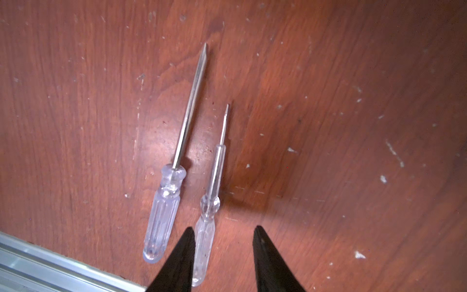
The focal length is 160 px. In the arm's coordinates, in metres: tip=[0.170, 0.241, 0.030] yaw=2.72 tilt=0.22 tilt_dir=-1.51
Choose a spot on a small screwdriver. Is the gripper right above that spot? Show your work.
Small screwdriver: at (206, 234)
Where the gripper would land: (231, 213)
Gap right in the image ≈ -0.018 m
Gap up in the image ≈ -0.017 m
Image right, in the arm's axes = (cos(yaw), sin(yaw)) = (cos(2.72), sin(2.72)) = (-0.912, 0.409)
Image up, in the arm's axes = (-sin(yaw), cos(yaw)) = (-0.409, -0.912)
Move = gap right * image right + gap up * image up = -0.018 * (-0.912, 0.409) + (-0.017) * (-0.409, -0.912) = (0.023, 0.008) m
Goal = tip + move = (0.170, 0.241) + (0.023, 0.008) = (0.193, 0.249) m
Distance to move = sqrt(0.023^2 + 0.008^2) = 0.024 m
Lined up (within 0.02 m)? 0.024 >= 0.02, so no
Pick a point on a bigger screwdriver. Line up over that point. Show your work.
Bigger screwdriver: at (164, 212)
Where the gripper would land: (231, 213)
Gap right in the image ≈ -0.047 m
Gap up in the image ≈ 0.000 m
Image right, in the arm's axes = (cos(yaw), sin(yaw)) = (cos(2.72), sin(2.72)) = (-0.912, 0.409)
Image up, in the arm's axes = (-sin(yaw), cos(yaw)) = (-0.409, -0.912)
Move = gap right * image right + gap up * image up = -0.047 * (-0.912, 0.409) + 0.000 * (-0.409, -0.912) = (0.043, -0.019) m
Goal = tip + move = (0.170, 0.241) + (0.043, -0.019) = (0.213, 0.222) m
Distance to move = sqrt(0.043^2 + (-0.019)^2) = 0.047 m
Already lined up (within 0.02 m)? 0.047 >= 0.02, so no
